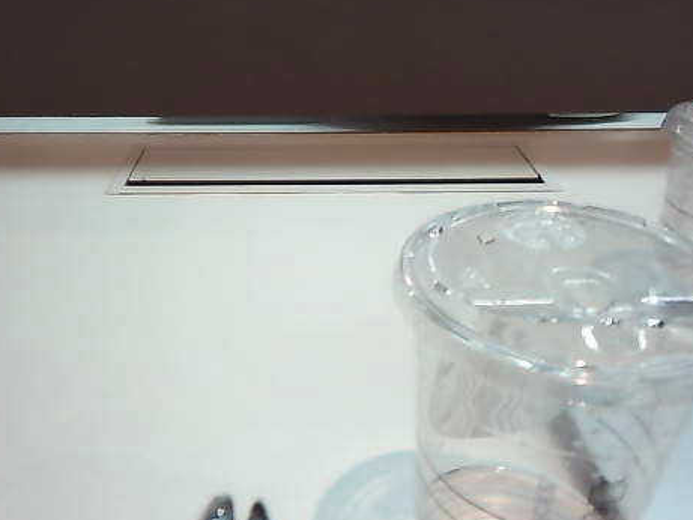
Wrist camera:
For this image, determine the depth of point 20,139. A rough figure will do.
0.69 metres
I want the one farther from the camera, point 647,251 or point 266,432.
point 266,432
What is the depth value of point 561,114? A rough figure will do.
0.71 metres
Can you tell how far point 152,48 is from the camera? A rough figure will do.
0.65 metres
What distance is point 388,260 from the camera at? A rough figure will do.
0.50 metres
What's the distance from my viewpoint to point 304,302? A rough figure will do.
0.44 metres
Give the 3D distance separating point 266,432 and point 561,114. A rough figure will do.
0.51 metres
